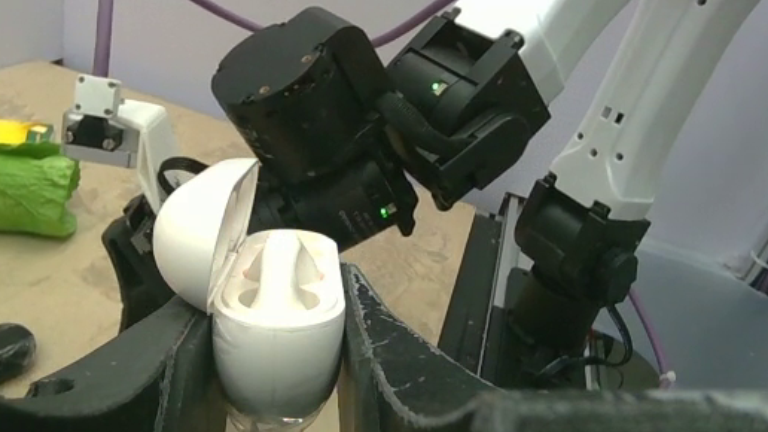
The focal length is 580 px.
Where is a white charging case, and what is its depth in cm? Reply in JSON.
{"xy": [270, 286], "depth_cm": 10.5}
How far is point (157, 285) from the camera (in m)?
0.29
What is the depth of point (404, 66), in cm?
31.4
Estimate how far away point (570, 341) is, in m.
0.48
